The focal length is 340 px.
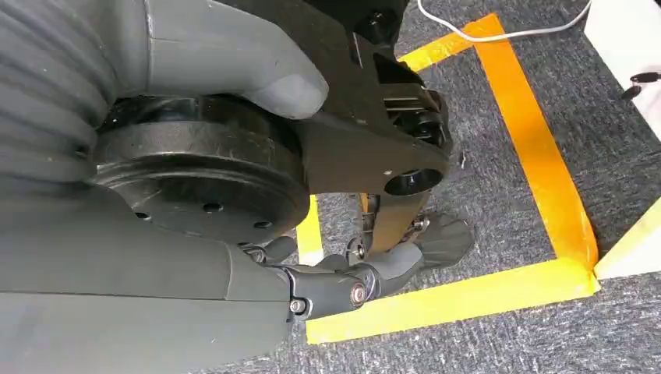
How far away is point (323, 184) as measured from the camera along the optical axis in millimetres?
221

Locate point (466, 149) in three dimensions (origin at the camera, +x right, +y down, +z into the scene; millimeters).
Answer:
(237, -71, 589)

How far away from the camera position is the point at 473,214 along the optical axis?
0.552 metres

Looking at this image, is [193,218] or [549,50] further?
[549,50]

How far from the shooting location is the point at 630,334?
42.1cm

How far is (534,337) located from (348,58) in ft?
1.563

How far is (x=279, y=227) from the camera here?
16.7 centimetres

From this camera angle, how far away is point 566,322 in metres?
0.455

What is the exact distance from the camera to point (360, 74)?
19.9cm

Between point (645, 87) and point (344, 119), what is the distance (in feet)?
1.556

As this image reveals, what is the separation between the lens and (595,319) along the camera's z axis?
1.447 feet

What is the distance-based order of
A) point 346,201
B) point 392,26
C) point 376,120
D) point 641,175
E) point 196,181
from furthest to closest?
point 346,201, point 641,175, point 392,26, point 376,120, point 196,181

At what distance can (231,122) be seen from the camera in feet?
0.420

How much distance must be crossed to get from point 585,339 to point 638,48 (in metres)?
0.382

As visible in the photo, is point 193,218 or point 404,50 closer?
point 193,218

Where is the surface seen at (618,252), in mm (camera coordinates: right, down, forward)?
(274, 59, 318)

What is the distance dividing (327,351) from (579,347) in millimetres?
374

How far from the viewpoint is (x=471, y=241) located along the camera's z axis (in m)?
0.541

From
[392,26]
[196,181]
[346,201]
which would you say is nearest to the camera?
[196,181]

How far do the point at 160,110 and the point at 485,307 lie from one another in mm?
526

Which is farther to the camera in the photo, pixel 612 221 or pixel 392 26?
pixel 612 221

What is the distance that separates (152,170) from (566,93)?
61.9cm

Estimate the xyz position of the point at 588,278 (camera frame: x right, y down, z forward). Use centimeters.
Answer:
(35.1, 12.2, 45.6)
